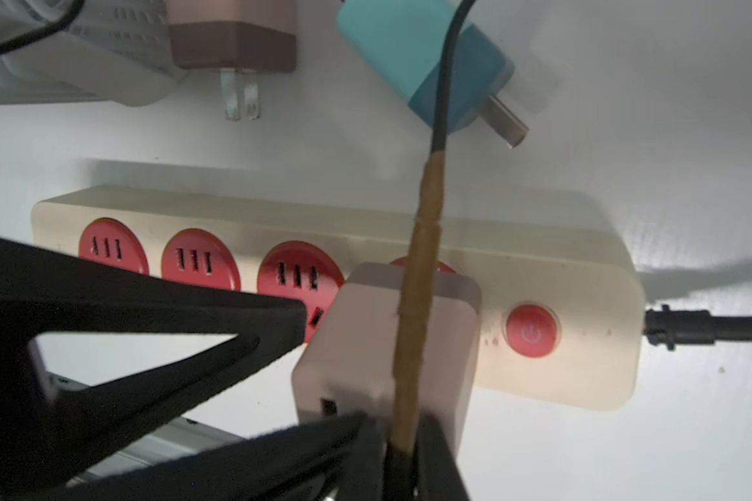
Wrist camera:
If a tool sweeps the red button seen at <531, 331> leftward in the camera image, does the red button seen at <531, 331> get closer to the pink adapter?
Yes.
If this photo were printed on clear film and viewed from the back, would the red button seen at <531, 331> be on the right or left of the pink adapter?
Left.
